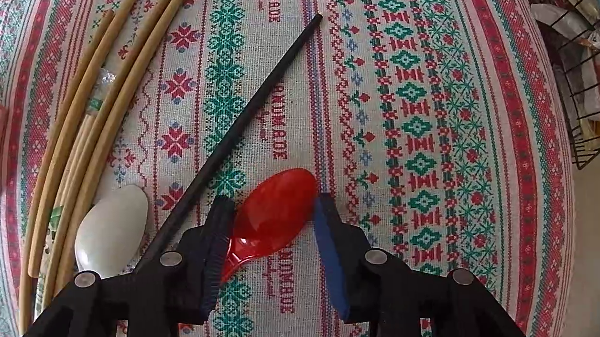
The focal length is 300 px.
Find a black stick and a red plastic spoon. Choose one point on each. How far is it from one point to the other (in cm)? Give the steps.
Black stick: at (167, 231), depth: about 12.1 cm
Red plastic spoon: at (276, 211), depth: about 11.7 cm
Offset in the image plane: about 5.1 cm
Depth offset = 12.1 - 11.7 = 0.4 cm
Total distance = sqrt(offset in the image plane^2 + depth offset^2) = sqrt(5.1^2 + 0.4^2) = 5.1 cm
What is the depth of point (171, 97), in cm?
13.8
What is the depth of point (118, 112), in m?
0.132
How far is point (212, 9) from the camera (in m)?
0.149
